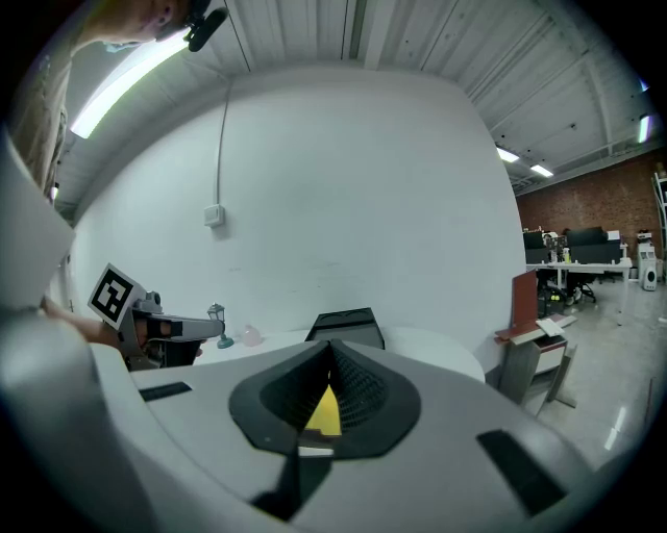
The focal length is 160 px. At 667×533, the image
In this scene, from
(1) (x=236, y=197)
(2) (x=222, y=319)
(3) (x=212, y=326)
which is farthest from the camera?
(1) (x=236, y=197)

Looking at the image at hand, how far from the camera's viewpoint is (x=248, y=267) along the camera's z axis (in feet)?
2.139

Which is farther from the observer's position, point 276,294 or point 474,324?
point 474,324

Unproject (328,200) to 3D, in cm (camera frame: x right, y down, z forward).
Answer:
(-3.0, -28.9, 67.5)

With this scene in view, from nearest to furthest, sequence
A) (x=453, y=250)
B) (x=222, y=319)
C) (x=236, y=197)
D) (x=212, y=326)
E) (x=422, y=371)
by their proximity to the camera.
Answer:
(x=422, y=371)
(x=212, y=326)
(x=222, y=319)
(x=236, y=197)
(x=453, y=250)

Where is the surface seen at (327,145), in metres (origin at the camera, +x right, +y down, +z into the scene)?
(-0.039, -0.598, 0.674)

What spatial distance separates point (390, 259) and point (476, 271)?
57.6 centimetres

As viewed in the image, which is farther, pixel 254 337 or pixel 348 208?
pixel 348 208

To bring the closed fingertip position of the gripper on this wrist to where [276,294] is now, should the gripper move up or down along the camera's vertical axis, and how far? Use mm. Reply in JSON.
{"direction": "down", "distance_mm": 77}

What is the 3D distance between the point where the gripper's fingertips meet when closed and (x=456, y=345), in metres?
0.443

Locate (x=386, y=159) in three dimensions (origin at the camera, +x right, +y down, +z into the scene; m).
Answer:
(0.258, -0.536, 0.695)

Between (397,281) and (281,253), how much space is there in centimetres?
53.7

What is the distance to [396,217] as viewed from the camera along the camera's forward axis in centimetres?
69.6

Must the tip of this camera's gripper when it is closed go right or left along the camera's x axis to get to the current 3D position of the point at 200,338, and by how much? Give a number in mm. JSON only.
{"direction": "left", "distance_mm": 169}

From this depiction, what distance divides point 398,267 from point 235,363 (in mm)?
721

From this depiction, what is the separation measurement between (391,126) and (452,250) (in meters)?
0.778

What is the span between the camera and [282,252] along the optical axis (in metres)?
0.662

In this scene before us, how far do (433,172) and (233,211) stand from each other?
3.458 feet

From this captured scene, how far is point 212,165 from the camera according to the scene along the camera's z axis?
63.4cm

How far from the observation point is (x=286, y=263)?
2.177 feet

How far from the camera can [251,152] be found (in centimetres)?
64.9

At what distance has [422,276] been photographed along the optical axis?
2.314 ft

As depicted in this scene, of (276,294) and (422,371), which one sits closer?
(422,371)

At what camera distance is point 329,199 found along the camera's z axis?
2.215 feet

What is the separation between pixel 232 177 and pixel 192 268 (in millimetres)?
500

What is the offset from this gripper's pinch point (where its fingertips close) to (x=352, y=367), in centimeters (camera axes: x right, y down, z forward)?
(1.6, 0.4, -2.9)

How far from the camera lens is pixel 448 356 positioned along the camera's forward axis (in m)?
0.309
